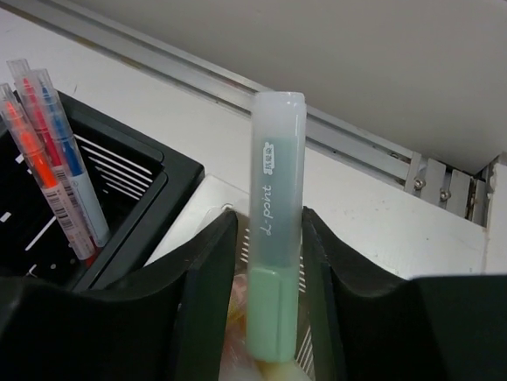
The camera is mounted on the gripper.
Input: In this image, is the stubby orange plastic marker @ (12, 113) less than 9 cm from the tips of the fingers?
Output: no
